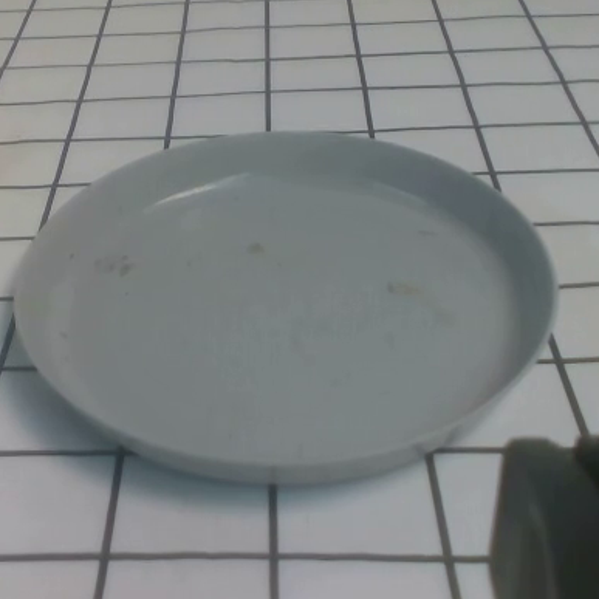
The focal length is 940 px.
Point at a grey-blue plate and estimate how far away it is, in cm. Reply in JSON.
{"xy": [279, 294], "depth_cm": 35.0}
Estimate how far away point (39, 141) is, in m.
0.451
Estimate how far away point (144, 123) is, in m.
0.457
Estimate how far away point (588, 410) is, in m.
0.300
